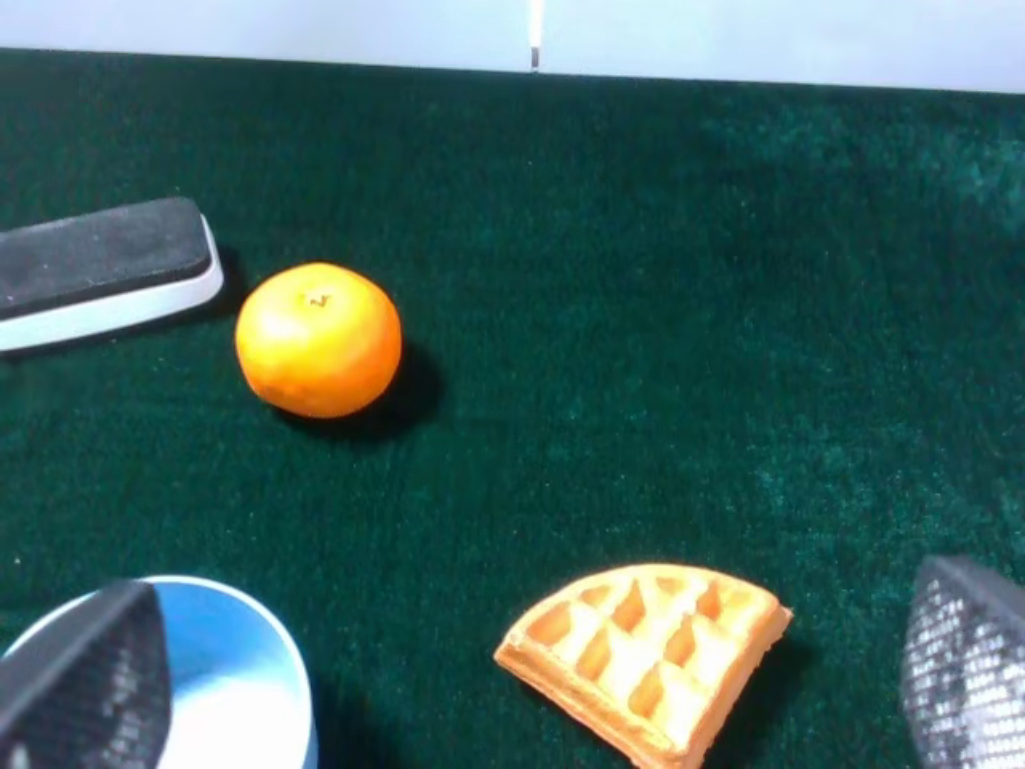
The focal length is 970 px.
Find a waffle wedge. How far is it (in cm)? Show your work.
Position in the image: (651, 657)
Opposite edges: (560, 589), (735, 699)
Apparent size = √((735 − 560)² + (699 − 589)²) = 207 px
Real size ≈ 7.5 cm
Distance from the camera = focal length × real size ÷ apparent size = 970 × 7.5 ÷ 207 = 35.1 cm
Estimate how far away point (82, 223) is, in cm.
50.4
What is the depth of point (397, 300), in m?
0.519
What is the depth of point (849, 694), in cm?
38.9
